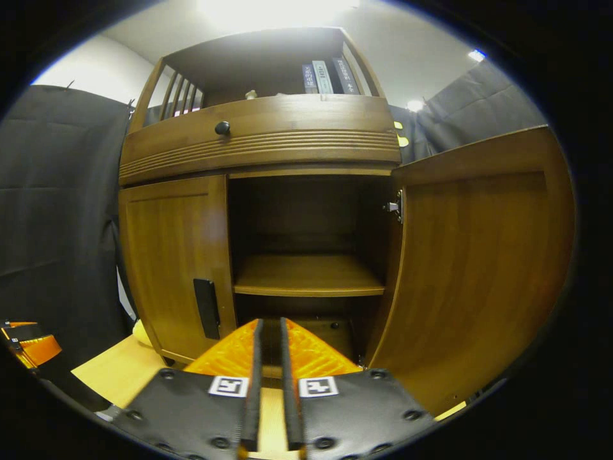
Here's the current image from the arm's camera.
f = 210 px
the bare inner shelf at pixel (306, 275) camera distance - 0.39 m
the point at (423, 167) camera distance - 0.21 m
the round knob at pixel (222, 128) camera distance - 0.26 m
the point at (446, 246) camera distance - 0.18 m
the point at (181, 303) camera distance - 0.31 m
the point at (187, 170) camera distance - 0.28 m
